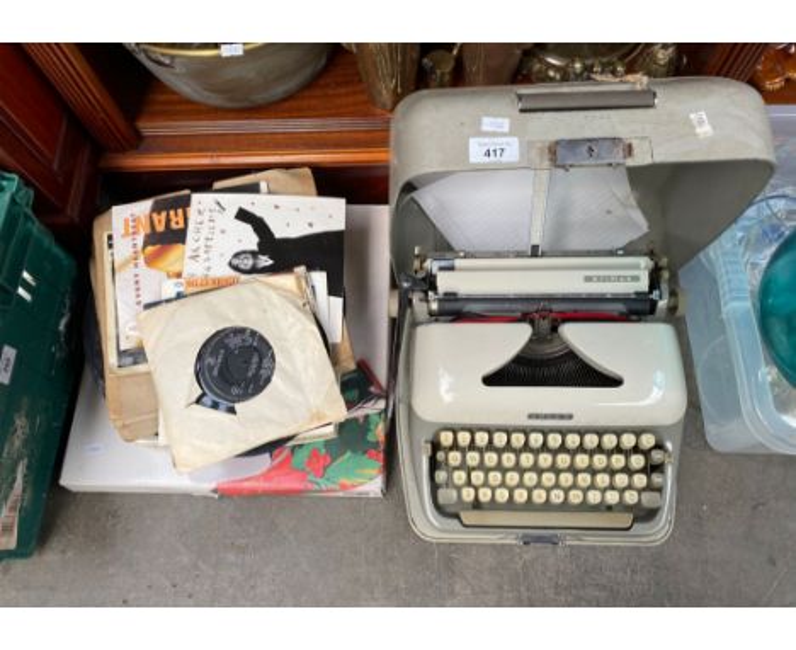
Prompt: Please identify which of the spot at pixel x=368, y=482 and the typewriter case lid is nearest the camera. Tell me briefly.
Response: Should be the typewriter case lid.

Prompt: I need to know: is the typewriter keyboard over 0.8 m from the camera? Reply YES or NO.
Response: YES

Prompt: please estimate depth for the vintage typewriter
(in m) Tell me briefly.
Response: Close to 1.023 m.

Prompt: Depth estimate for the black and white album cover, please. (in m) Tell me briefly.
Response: Around 1.135 m.

